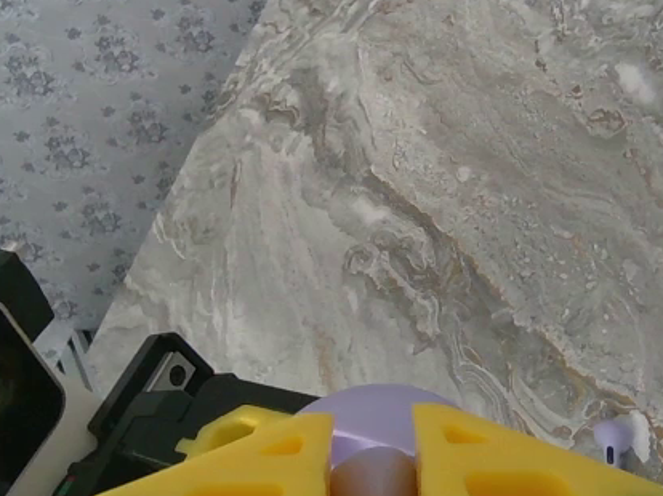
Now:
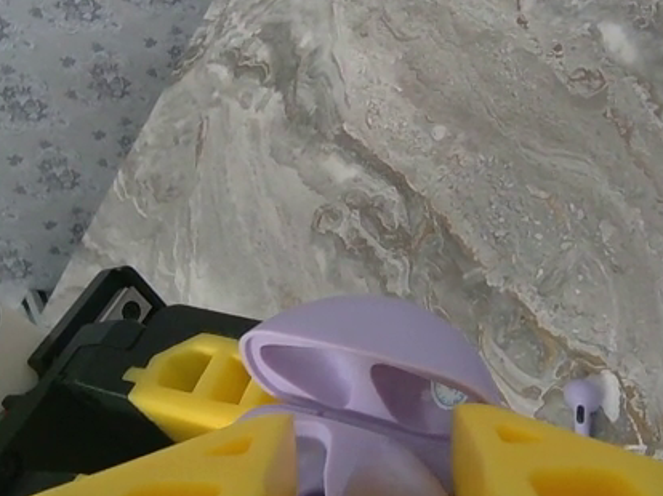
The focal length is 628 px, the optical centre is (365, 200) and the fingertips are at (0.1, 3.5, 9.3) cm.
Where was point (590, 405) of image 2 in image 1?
[620, 446]
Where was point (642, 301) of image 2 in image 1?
out of view
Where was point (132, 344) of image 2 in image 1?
[182, 416]
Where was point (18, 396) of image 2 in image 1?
[81, 462]
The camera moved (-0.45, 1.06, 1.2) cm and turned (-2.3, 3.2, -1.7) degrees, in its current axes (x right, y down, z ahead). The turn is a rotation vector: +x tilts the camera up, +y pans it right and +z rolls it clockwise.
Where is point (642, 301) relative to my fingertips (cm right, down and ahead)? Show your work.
Match in image 1: out of view, so can't triangulate
Depth by eye ≈ 28.1 cm
Right of the camera = (x − centre x) × depth / focal length = (642 − 365) × 28.1 / 628 = 12.4 cm
Down from the camera = (y − centre y) × depth / focal length = (301 − 200) × 28.1 / 628 = 4.5 cm
Offset = (right, down, depth) − fingertips = (12.4, 4.5, 28.1) − (0.1, 3.5, 9.3) = (12.3, 1.0, 18.8) cm
Between the fingers? no
